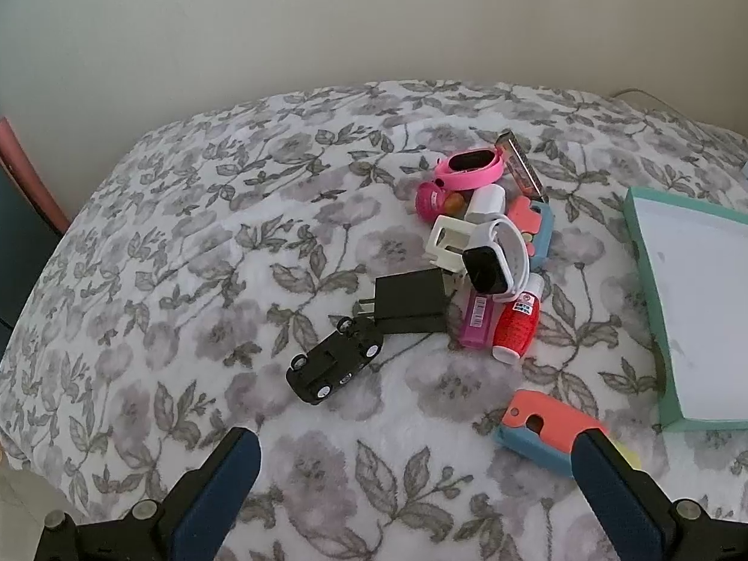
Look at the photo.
Q1. If the photo is rotated 180 degrees, on which side of the red bottle near (516, 326) does the black toy car near (319, 372) appear, right or left? Format: JSON
A1. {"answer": "right"}

Q2. Would the centre of the photo get closer to the red bottle near (516, 326) if the red bottle near (516, 326) were nudged slightly leftward? Format: JSON
A2. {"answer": "yes"}

